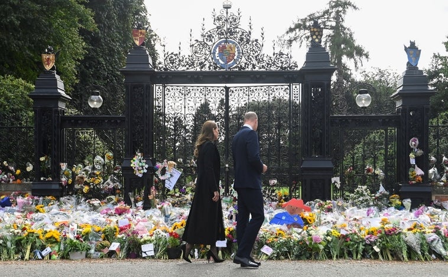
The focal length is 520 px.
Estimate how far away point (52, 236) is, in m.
6.746
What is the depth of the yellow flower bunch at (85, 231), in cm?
688.3
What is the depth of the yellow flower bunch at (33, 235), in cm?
679.7
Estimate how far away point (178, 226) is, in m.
7.043
